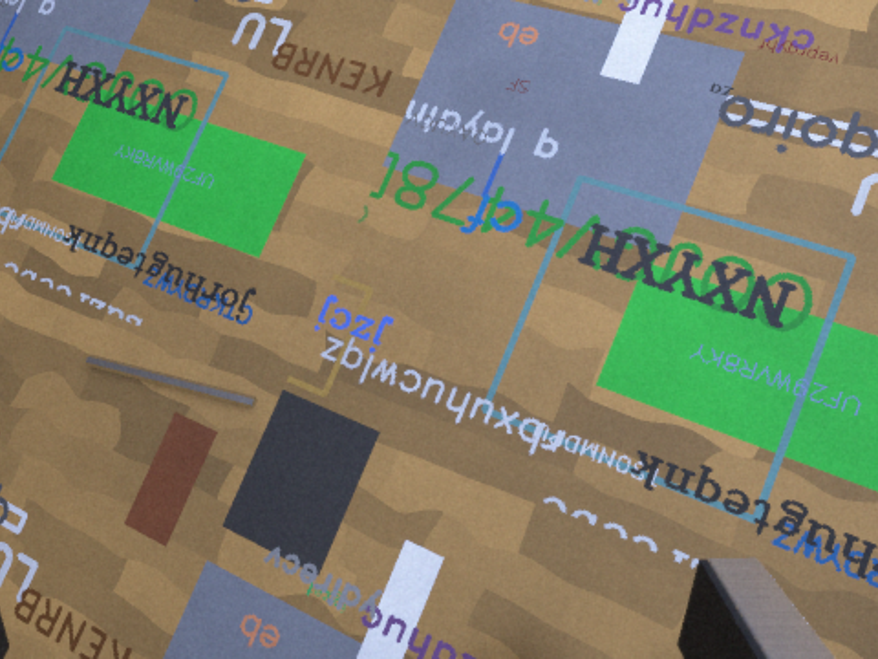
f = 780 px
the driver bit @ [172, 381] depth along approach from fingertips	3.2 in
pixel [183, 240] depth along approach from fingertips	4.3 in
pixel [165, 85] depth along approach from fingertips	5.5 in
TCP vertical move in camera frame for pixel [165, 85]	Up
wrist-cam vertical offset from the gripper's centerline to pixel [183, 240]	Up by 0.7 in
